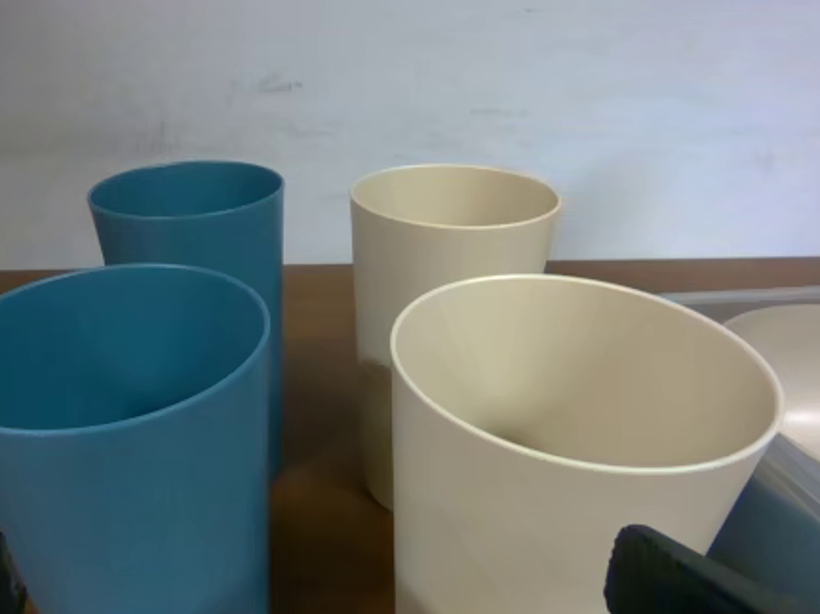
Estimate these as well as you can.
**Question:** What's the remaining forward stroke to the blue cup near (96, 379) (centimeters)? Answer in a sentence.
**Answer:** The axial distance from the jaws to the blue cup near (96, 379) is 11.1 centimetres.

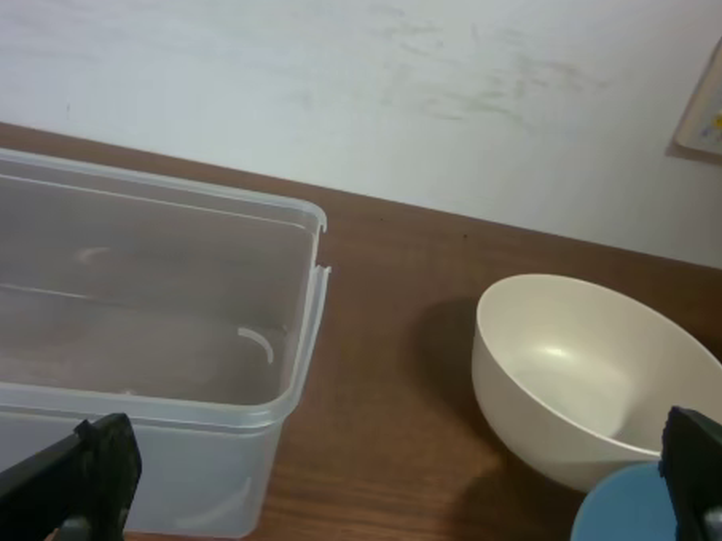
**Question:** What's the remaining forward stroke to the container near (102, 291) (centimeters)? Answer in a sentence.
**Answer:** The axial distance from the jaws to the container near (102, 291) is 24.1 centimetres.

